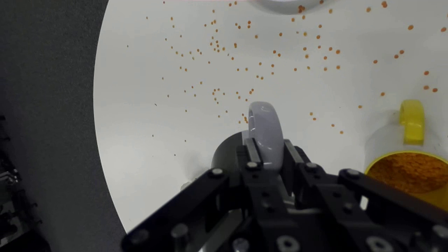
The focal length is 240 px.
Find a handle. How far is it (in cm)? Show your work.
Location: (267, 129)
Edge pixels: (247, 135), (282, 135)
Span in the image = 282 - 247 = 35 px
True span ~ 2.4 cm
Distance from the camera = focal length * true span / span in the image = 240 * 2.4 / 35 = 16.5 cm
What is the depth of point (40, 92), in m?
2.435
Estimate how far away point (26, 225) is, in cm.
383.3
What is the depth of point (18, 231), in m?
3.666
